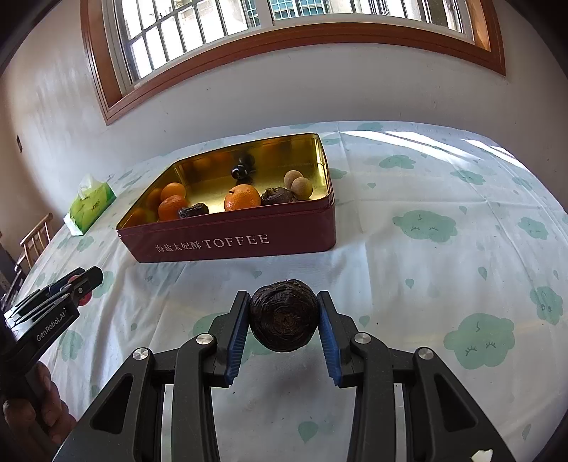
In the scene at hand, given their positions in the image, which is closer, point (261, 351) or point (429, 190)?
point (261, 351)

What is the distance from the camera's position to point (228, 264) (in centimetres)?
19.4

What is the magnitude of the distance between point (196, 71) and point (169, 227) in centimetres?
62.5

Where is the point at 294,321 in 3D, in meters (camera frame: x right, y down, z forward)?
(0.006, 0.039, 0.102)

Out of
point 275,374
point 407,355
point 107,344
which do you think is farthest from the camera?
point 107,344

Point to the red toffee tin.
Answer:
(241, 238)

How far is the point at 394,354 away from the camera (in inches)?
2.75

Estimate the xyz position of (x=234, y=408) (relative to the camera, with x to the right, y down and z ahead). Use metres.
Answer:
(-0.030, 0.103, 0.104)

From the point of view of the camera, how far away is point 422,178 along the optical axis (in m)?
0.24

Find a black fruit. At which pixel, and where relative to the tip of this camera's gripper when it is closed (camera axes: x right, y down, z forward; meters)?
[240, 172], offset (-0.061, -0.136, 0.170)

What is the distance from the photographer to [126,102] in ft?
1.84

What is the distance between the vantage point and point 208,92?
54.4cm

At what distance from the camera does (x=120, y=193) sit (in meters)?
0.44

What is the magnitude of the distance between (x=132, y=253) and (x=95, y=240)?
0.654ft

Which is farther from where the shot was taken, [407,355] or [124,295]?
[124,295]

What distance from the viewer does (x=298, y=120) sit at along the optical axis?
0.57m

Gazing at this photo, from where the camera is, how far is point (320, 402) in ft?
0.33

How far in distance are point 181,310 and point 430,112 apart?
0.73 meters

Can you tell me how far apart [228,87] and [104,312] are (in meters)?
0.65
